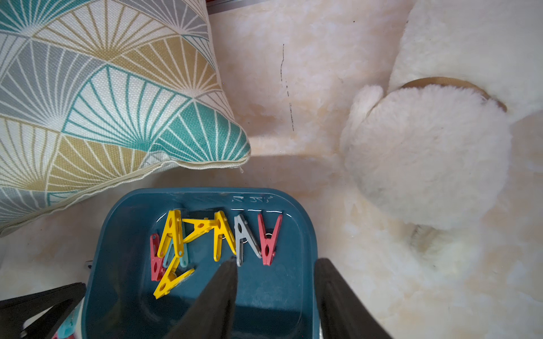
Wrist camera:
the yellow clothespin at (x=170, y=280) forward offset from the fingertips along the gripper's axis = 94mm
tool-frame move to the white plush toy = 109mm to the right, 41mm up, 70mm forward
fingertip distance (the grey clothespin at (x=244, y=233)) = 152mm
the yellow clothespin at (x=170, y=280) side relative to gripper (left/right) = Left
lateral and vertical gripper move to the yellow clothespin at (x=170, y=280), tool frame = 134mm to the left, 144mm down
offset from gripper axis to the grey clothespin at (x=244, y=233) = 38mm to the left, 90mm down
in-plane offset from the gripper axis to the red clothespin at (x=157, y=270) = 155mm to the left, 138mm down
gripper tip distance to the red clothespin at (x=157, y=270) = 232mm
